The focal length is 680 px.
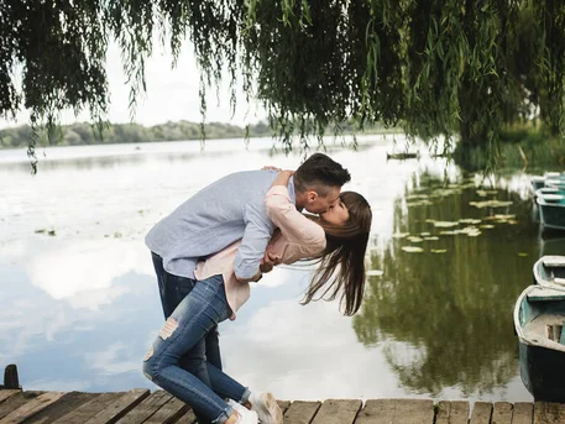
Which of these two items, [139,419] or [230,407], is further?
[139,419]

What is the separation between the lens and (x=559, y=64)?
3.27 metres

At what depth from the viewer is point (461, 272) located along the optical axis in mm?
8412

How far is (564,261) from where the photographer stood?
18.8 feet

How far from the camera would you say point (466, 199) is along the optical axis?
603 inches

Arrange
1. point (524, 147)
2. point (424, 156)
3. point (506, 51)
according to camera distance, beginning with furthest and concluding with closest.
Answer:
point (424, 156) → point (524, 147) → point (506, 51)

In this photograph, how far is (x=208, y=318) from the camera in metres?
2.41

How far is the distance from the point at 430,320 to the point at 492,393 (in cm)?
172

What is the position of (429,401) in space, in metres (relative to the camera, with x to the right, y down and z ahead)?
(0.70, 0.90, 3.22)

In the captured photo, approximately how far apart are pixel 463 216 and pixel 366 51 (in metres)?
10.1

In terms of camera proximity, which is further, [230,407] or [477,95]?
[477,95]

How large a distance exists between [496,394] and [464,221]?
7.48 meters

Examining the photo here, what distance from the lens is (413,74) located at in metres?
3.00

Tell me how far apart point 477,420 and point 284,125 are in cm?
166

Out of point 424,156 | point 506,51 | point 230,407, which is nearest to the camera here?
point 230,407

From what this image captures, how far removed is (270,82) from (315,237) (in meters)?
1.13

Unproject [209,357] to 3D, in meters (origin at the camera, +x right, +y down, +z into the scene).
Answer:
(-0.30, 0.60, 2.80)

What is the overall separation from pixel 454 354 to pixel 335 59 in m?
3.33

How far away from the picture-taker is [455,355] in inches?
223

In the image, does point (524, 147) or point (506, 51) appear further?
point (524, 147)

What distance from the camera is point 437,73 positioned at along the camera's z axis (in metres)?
2.84

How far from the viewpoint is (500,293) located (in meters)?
7.42

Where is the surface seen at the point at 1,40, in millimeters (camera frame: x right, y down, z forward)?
(-1400, -857, 3406)
